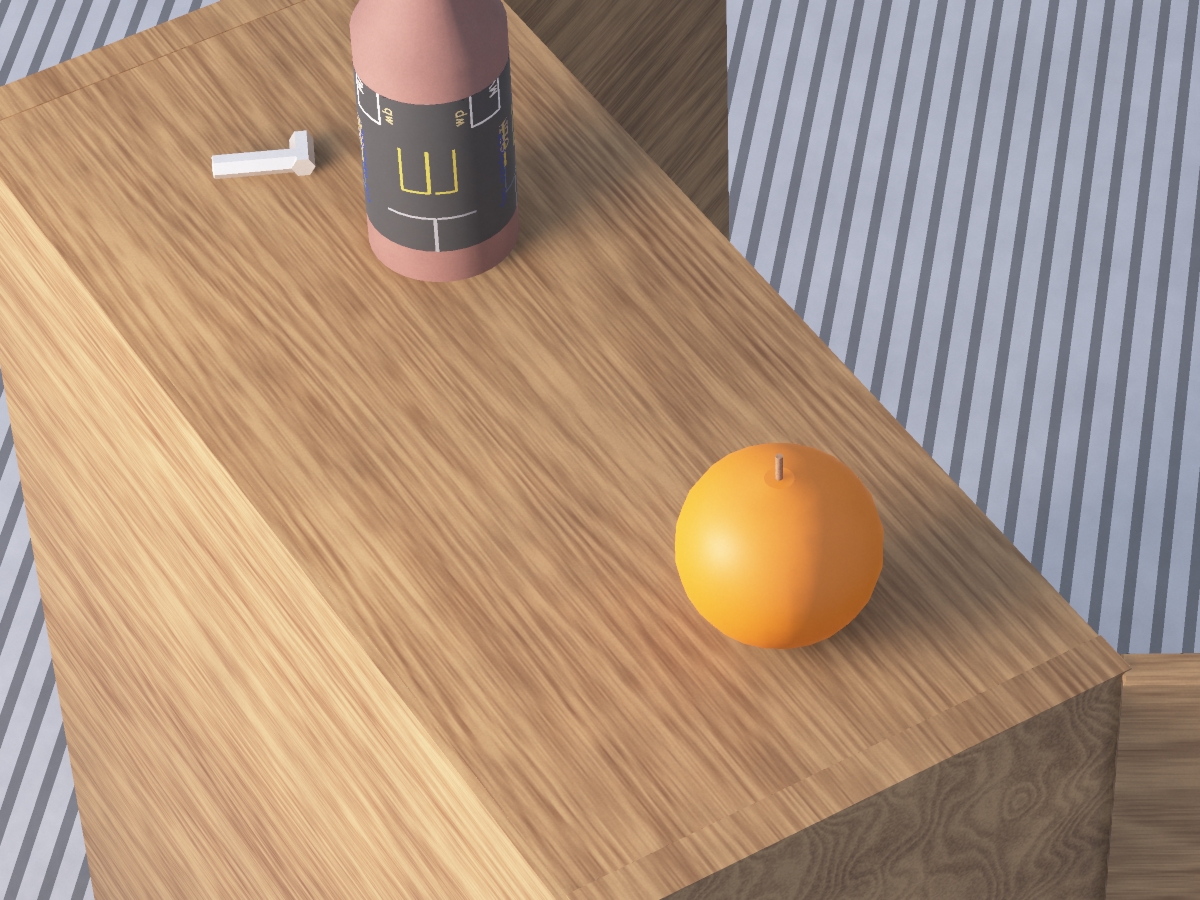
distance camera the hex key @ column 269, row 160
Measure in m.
approximately 1.63 metres
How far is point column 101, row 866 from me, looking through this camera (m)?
approximately 1.95 metres
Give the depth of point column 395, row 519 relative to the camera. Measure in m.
approximately 1.51 metres
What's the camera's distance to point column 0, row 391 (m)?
approximately 2.60 metres
